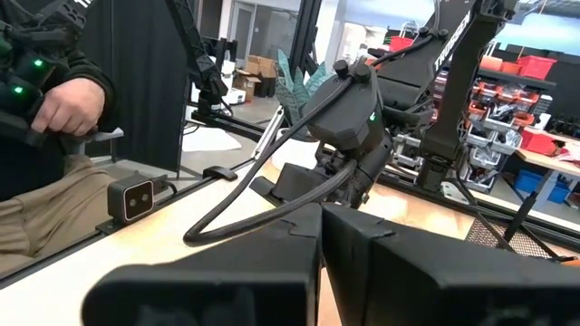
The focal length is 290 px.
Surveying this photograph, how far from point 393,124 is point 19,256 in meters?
0.646

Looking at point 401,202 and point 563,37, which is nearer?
point 401,202

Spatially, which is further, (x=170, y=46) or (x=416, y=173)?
(x=170, y=46)

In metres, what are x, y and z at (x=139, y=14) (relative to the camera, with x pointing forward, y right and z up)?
(1.717, -0.900, 0.880)

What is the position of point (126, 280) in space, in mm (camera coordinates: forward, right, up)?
(38, -22, -15)

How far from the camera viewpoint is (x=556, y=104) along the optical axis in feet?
10.506

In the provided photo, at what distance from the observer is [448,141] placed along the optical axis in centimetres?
57.5

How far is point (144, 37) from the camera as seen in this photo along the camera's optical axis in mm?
1764

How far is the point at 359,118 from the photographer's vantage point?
0.815 ft

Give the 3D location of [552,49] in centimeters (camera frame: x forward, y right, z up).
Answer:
(341.6, 306.4, 134.5)

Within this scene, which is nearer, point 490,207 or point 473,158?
point 490,207

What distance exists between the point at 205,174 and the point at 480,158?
1969 millimetres

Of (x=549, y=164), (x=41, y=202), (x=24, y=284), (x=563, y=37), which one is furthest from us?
(x=563, y=37)

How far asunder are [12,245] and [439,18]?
0.753 m

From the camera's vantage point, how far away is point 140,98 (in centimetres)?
192.0

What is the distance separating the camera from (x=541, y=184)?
2042mm

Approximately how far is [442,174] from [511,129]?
5.206 feet

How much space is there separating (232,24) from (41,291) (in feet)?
15.022

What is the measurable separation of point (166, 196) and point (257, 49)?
13.743 feet

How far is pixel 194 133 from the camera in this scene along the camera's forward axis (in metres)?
2.903

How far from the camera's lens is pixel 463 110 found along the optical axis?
54.5 centimetres

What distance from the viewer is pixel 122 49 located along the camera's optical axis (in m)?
1.814

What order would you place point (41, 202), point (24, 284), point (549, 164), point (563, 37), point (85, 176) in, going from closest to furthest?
point (24, 284)
point (41, 202)
point (85, 176)
point (549, 164)
point (563, 37)
